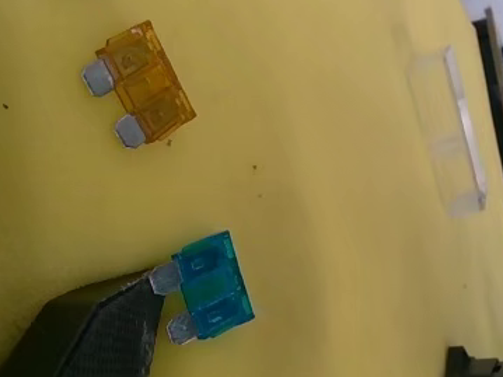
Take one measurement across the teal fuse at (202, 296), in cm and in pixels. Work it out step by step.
Actual size ≈ 1.7 cm
Endpoints: (186, 247), (216, 336)
Apparent size = √((216 − 186)² + (336 − 247)²) = 94 px
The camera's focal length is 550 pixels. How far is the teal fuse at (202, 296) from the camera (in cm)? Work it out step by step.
Distance from the camera = focal length × actual size ÷ apparent size = 550 × 1.7 ÷ 94 = 9.9 cm
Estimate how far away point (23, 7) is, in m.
0.08
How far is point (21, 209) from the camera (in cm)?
7.3
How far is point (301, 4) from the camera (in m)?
0.18
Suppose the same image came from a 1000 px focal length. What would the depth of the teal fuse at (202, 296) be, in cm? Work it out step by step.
Distance from the camera = focal length × actual size ÷ apparent size = 1000 × 1.7 ÷ 94 = 18.1 cm
